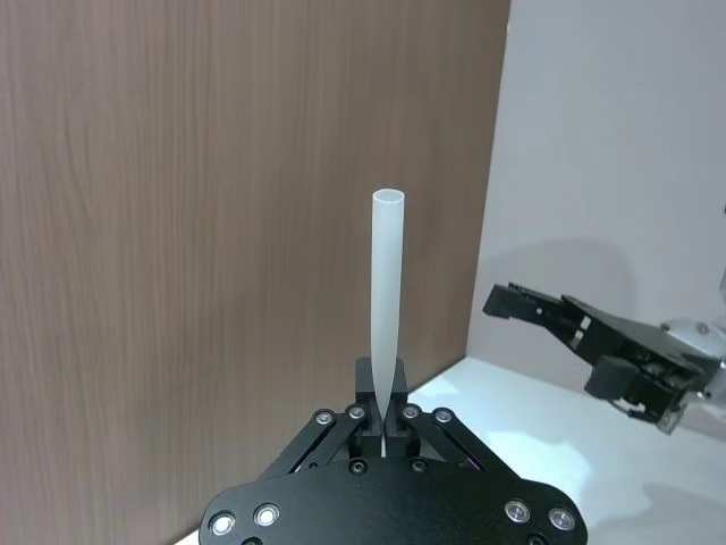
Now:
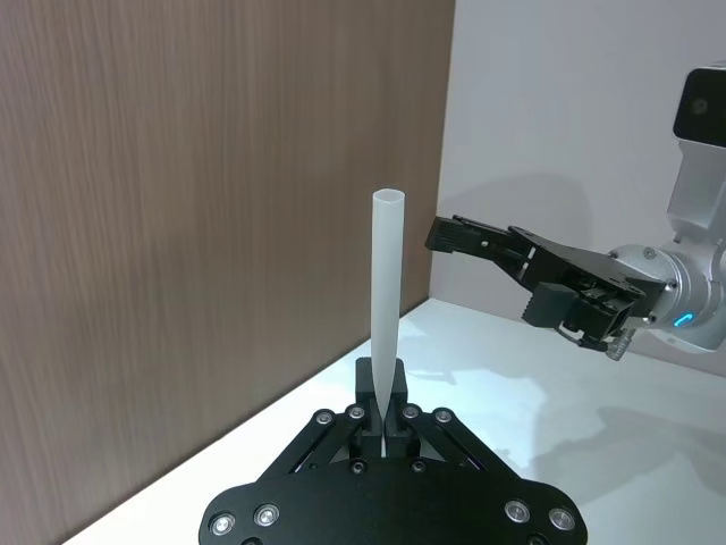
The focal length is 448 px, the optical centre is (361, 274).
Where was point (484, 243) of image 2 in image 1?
[539, 310]
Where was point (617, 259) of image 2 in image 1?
[669, 332]
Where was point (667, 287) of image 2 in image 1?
[722, 364]
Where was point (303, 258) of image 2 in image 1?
[351, 313]
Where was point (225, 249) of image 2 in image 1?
[282, 302]
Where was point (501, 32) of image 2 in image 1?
[545, 107]
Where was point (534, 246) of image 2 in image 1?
[588, 317]
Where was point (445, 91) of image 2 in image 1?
[488, 159]
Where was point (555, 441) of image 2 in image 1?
[601, 516]
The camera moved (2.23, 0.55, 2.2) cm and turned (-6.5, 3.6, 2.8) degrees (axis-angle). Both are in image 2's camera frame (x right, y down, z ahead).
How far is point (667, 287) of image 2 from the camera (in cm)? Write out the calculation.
In image 1: (722, 364)
Lens distortion: small
Corrected for the turn = (722, 364) rotated by (6.5, -3.6, -2.8) degrees = (676, 293)
Disparity in x = 676 - 667 = 9 px, too small to triangulate
Depth ~ 29.3 cm
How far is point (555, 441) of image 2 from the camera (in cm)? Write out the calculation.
In image 1: (601, 516)
Lens distortion: small
Corrected for the turn = (601, 516) rotated by (6.5, -3.6, -2.8) degrees = (564, 438)
Disparity in x = 564 - 555 = 9 px, too small to triangulate
Depth ~ 50.2 cm
